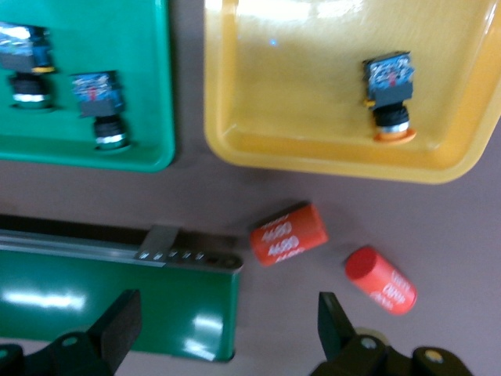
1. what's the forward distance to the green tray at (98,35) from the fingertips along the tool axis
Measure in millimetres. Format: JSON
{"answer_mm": 143}
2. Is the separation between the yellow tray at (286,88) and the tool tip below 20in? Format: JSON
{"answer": true}
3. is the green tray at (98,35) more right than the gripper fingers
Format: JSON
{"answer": false}
